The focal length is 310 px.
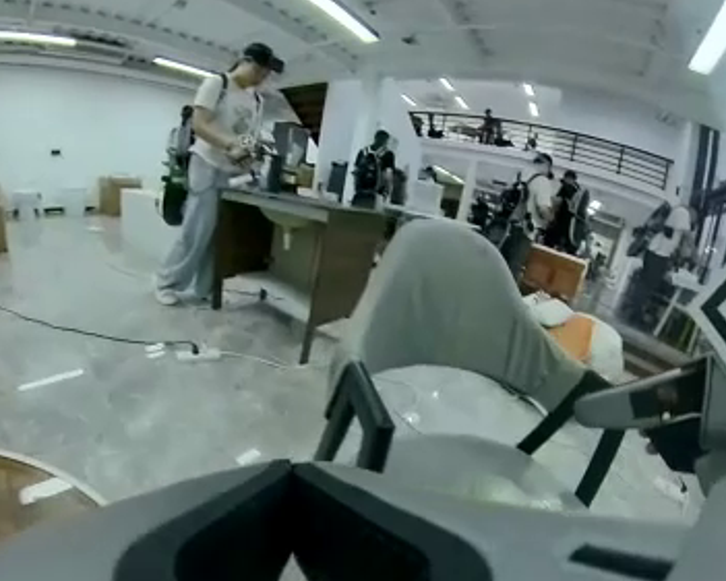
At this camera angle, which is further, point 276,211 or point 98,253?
point 98,253

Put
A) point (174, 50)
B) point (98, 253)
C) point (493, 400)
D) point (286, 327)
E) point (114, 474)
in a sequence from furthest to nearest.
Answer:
point (174, 50) → point (98, 253) → point (286, 327) → point (493, 400) → point (114, 474)

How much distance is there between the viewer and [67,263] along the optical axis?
6.299ft

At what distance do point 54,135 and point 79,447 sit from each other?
568.5cm

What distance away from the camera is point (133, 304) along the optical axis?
158.4 centimetres

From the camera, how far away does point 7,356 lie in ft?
2.606

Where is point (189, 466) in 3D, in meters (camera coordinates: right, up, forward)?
(-0.497, -0.530, 0.752)

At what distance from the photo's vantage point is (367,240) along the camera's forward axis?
5.147 ft

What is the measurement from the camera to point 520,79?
3618 millimetres

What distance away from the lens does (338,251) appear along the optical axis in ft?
4.559

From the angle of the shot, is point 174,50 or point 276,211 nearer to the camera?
point 276,211

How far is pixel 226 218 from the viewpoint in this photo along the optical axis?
1.660 metres

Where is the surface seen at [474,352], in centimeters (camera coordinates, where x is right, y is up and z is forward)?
(22.7, -12.1, 62.8)

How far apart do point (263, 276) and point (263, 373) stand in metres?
0.809

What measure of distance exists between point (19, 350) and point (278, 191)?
1.473m

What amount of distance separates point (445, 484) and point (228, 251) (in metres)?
1.692

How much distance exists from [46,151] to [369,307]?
6.153 meters

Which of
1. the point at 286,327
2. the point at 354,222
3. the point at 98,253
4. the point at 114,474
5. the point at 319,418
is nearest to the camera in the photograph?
the point at 114,474

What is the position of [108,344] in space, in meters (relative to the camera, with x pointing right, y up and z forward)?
(-1.185, -0.246, 1.153)

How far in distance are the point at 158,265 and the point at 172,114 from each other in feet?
13.785

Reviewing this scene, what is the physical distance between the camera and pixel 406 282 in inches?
21.25

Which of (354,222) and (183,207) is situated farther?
(183,207)

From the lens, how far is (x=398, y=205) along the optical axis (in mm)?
4804
